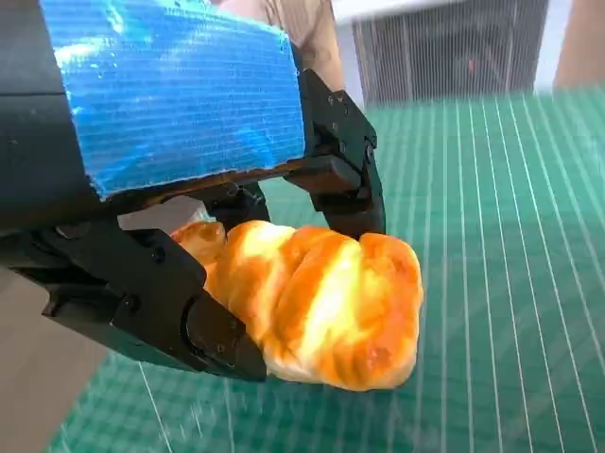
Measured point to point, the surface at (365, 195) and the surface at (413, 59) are 50 inches apart.
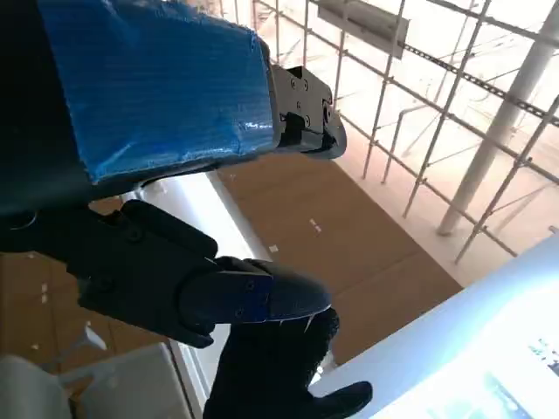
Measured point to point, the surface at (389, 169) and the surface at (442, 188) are 19 inches apart.
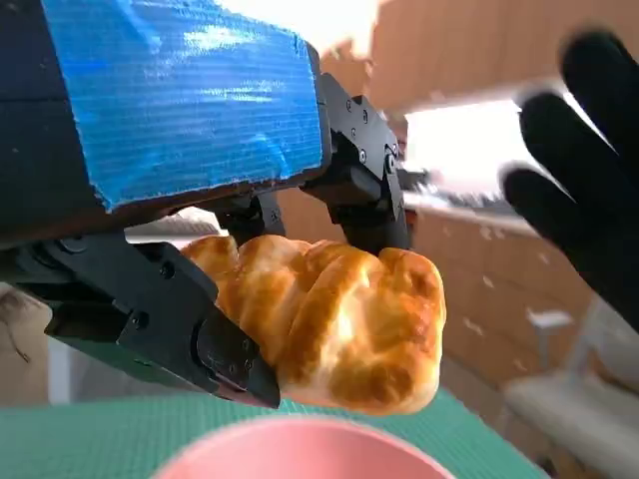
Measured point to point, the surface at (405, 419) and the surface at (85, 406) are 14 inches apart.
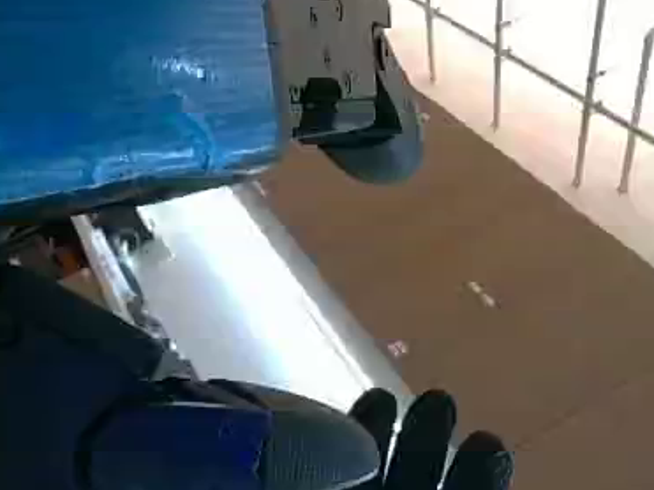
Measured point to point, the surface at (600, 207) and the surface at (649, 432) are 48 inches apart.
